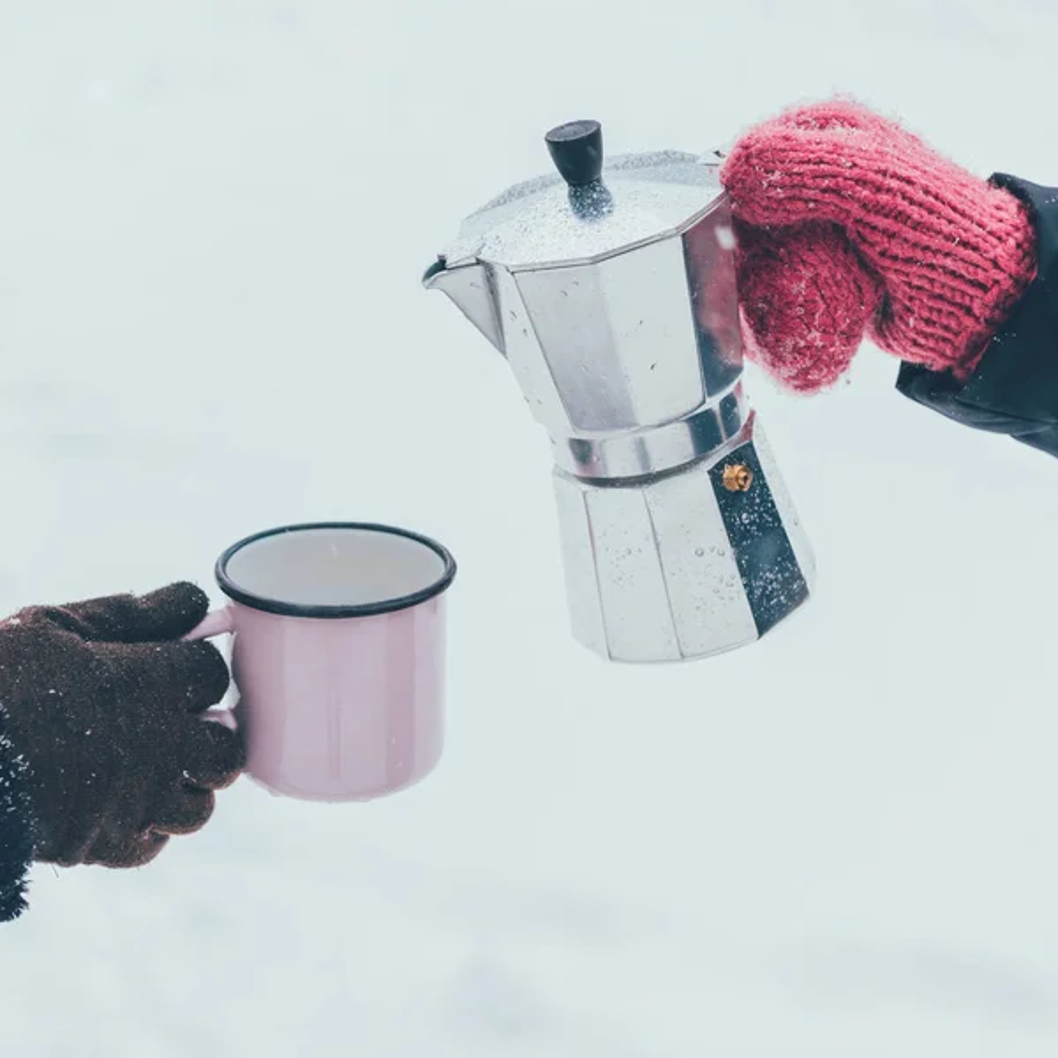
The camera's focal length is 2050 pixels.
* **the pink enamel mug at <337, 656> → the pink knitted mitten at <866, 247> length (mm):** 229
* **the stovetop espresso maker camera depth (mm):** 674
* **the stovetop espresso maker overall length (mm):** 183
* **the metal base of moka pot width estimate (mm):** 83
